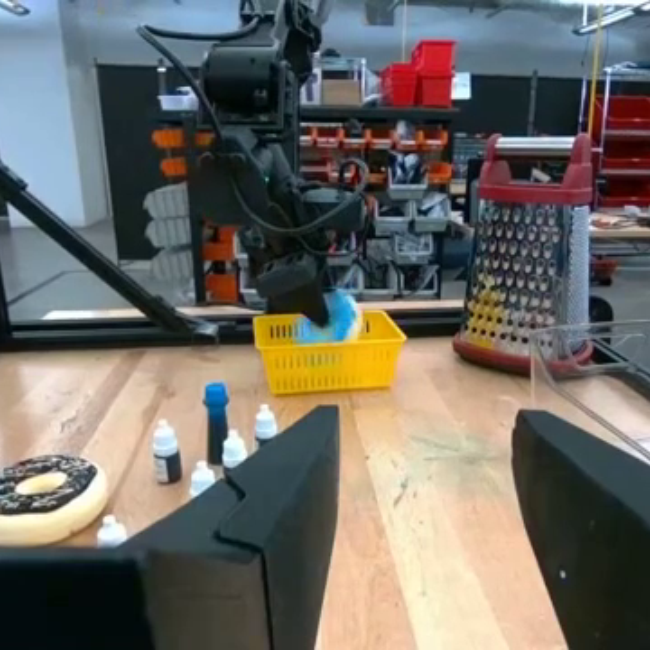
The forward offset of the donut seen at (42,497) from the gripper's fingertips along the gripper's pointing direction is 215 mm.
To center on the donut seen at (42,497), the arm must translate left.
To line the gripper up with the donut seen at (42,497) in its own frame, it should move 218 mm to the left and 178 mm down.
